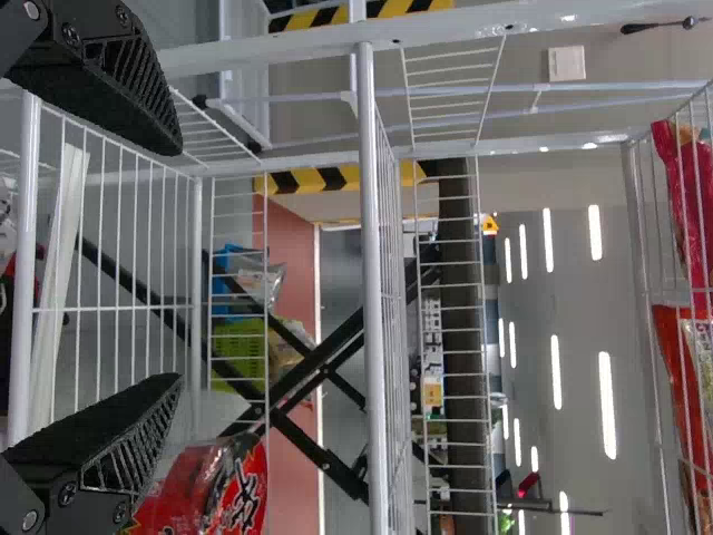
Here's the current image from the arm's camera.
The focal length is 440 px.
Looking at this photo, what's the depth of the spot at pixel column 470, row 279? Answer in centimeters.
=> 51.6 centimeters
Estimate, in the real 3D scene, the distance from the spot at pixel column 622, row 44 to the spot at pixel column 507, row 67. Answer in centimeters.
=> 37.5 centimeters
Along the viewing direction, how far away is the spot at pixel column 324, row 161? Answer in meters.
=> 0.554 meters
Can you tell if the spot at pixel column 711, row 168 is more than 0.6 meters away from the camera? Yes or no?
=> No
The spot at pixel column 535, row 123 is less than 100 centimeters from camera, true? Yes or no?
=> No
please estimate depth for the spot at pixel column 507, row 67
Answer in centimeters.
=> 152.2 centimeters
